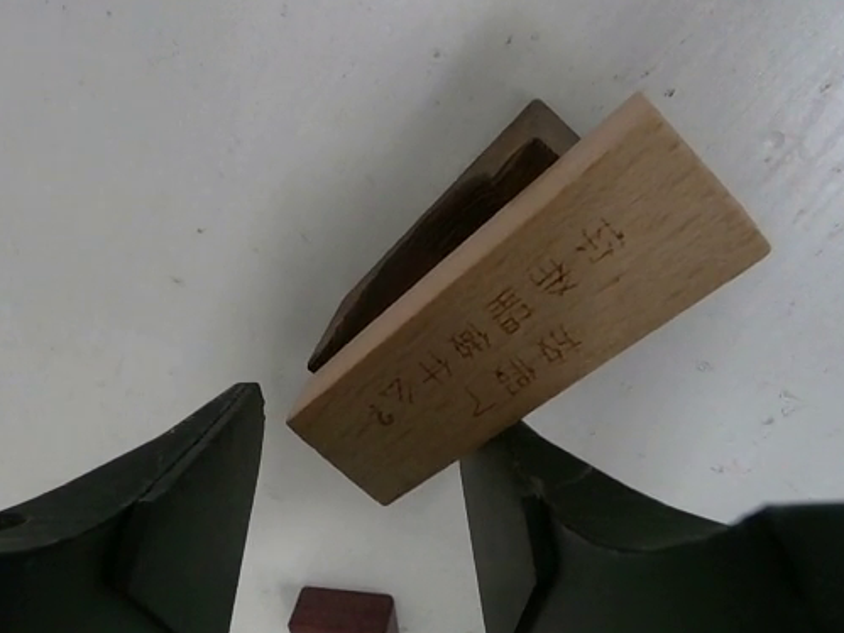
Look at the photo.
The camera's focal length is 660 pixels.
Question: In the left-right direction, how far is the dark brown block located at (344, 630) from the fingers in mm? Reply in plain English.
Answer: It's 5 millimetres to the left.

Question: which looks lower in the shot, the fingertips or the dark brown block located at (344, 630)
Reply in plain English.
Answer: In the shot, the dark brown block located at (344, 630) appears lower than the fingertips.

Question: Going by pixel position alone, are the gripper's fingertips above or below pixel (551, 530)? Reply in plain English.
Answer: The gripper's fingertips appear above pixel (551, 530) in the camera image.

